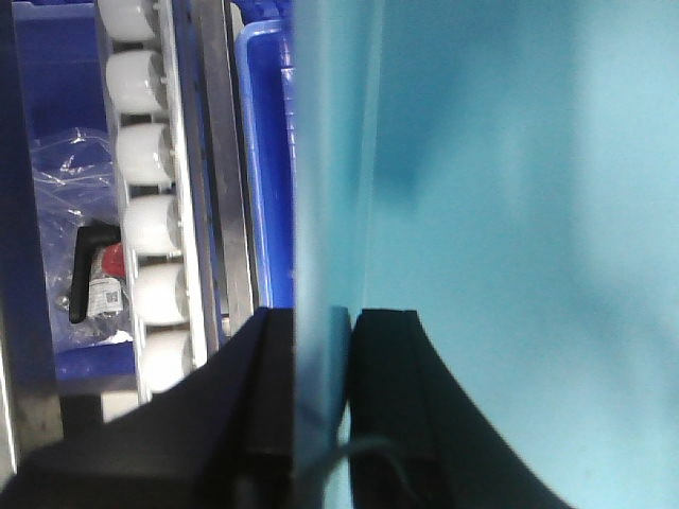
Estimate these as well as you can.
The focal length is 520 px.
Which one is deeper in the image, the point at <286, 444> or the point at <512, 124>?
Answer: The point at <512, 124>.
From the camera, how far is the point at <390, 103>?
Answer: 192 mm.
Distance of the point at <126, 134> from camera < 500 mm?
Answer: Yes.
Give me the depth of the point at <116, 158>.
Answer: 260 mm.
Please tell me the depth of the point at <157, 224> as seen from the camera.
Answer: 257 mm.
